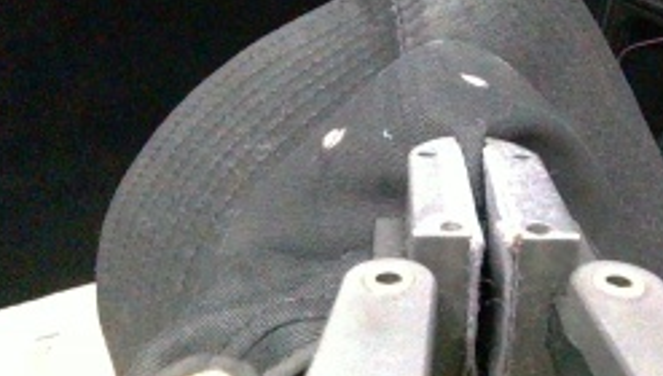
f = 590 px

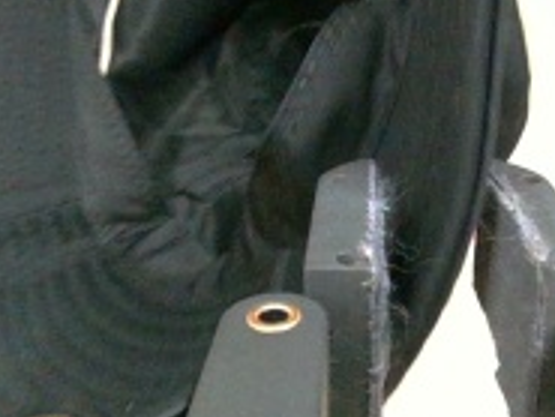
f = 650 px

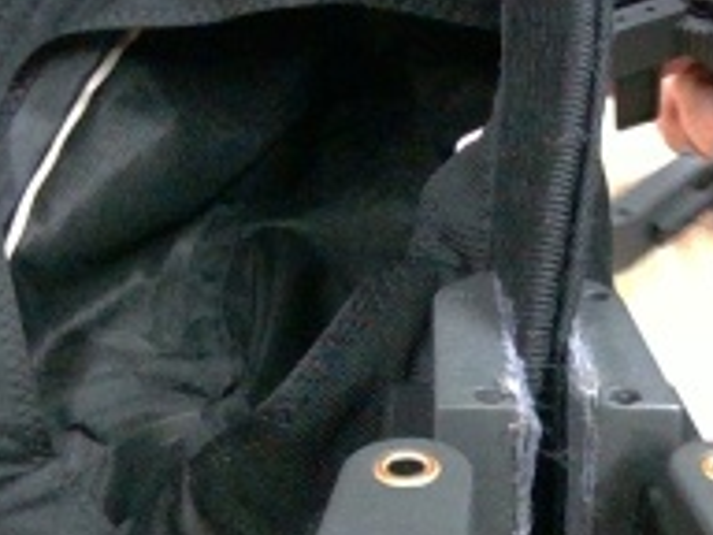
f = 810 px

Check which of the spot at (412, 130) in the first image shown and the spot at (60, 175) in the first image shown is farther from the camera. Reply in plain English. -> The spot at (60, 175) in the first image shown, I'd say.
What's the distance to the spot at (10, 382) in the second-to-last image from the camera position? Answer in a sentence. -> The spot at (10, 382) in the second-to-last image sits about 10 inches away.
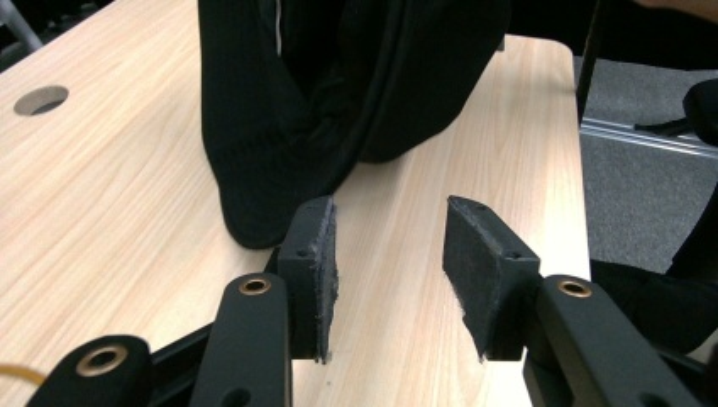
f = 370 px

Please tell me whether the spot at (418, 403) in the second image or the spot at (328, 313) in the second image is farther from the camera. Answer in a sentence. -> The spot at (418, 403) in the second image is deeper.
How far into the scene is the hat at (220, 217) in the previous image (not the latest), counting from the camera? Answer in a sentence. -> The hat at (220, 217) in the previous image (not the latest) sits about 12 inches away.
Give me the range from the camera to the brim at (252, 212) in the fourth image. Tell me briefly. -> 11 inches.
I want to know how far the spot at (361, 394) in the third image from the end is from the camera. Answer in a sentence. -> Its depth is about 3 inches.
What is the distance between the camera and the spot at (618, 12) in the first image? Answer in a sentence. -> Its depth is about 50 inches.
